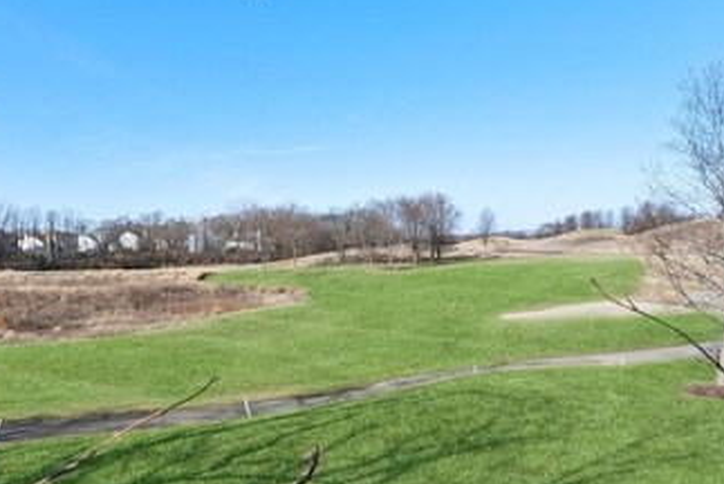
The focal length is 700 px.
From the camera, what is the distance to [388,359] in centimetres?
2056

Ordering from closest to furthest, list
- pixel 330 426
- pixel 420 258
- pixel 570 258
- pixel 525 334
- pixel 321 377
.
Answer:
pixel 330 426, pixel 321 377, pixel 525 334, pixel 570 258, pixel 420 258

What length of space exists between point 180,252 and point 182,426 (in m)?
61.1

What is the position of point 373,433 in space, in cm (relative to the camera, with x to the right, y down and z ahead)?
(11, 278, 1032)

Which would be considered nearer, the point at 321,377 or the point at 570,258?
the point at 321,377

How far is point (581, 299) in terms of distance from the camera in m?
31.0

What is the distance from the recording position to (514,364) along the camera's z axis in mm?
18979

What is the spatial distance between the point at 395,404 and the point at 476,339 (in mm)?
11810

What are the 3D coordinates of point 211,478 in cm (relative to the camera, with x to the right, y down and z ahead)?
(-182, 287, 826)

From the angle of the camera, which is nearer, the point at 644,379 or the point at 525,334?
the point at 644,379

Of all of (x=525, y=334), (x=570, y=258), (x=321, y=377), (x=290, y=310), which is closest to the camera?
(x=321, y=377)

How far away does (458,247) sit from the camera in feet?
236

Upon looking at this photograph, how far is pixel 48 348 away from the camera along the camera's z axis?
19.7 meters

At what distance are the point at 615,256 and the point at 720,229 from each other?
36.3m

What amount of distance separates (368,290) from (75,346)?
17.9m

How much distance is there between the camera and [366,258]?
202 ft

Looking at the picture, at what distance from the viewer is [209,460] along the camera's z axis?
8.98 meters

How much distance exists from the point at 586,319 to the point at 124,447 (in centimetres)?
1918

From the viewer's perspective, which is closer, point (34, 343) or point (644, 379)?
point (644, 379)

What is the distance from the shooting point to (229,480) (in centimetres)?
823

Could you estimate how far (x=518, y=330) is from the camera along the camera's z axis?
2405 centimetres

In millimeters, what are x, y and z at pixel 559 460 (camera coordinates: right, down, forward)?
(2398, 2772, 9485)

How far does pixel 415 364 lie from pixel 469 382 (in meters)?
6.26
